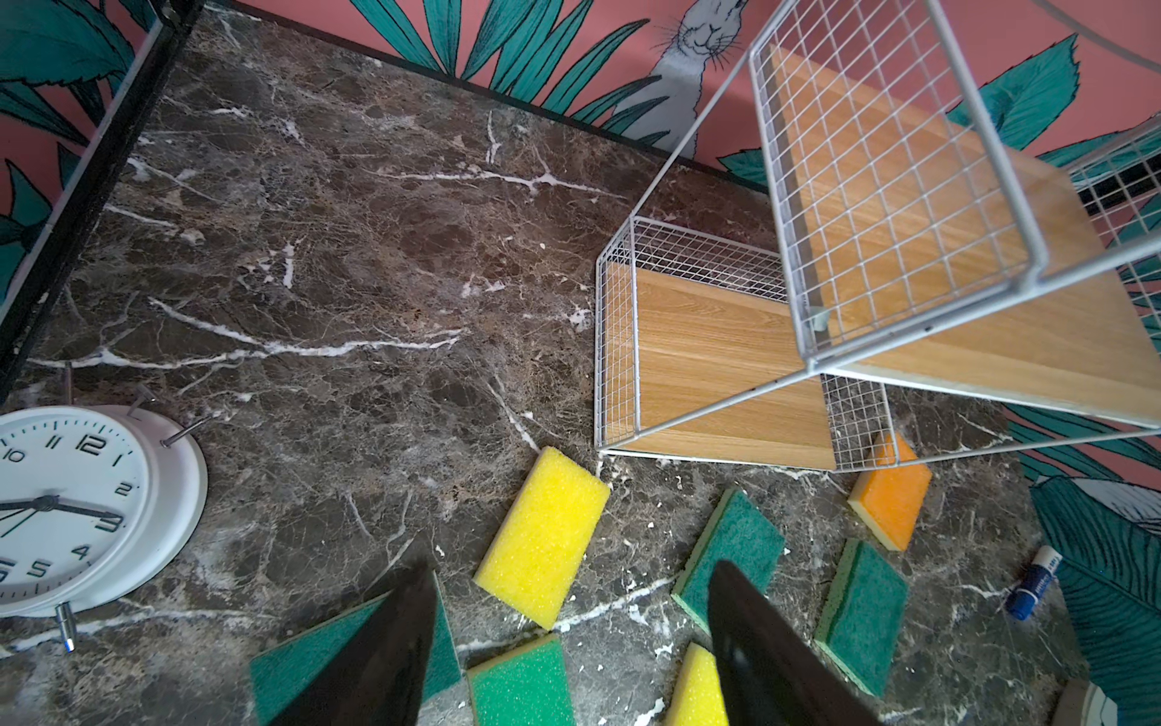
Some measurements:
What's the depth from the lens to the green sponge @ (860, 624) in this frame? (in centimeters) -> 41.1cm
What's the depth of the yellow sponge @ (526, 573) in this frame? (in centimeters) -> 32.1cm
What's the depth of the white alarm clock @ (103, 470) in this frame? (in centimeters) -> 24.0cm
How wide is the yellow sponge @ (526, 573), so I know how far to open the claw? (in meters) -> 0.071m
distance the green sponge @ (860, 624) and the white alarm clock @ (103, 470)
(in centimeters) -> 62.5cm
